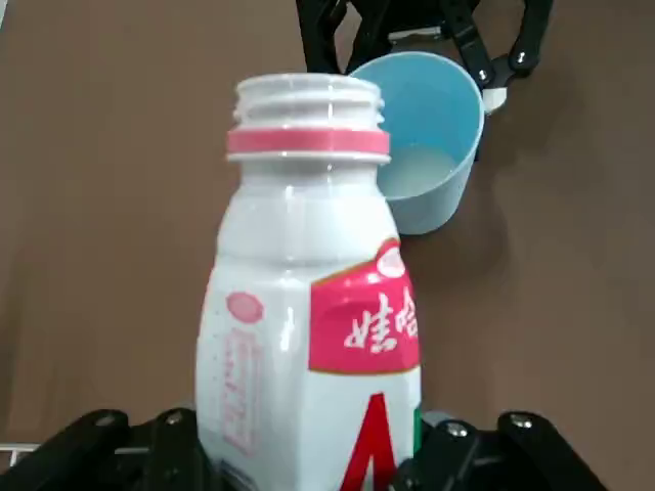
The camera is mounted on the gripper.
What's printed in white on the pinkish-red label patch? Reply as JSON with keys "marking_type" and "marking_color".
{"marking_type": "Chinese characters", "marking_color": "white"}

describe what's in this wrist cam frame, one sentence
An open white plastic bottle with a red and pink label is held by black gripper fingers in the foreground, while another black gripper holds a light blue cup with some whitish liquid in it, over a plain brown surface.

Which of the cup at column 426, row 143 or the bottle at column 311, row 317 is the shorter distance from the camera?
The bottle

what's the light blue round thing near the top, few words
a cup

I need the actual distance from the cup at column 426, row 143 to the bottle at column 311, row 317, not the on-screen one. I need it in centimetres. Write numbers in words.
Nineteen centimetres

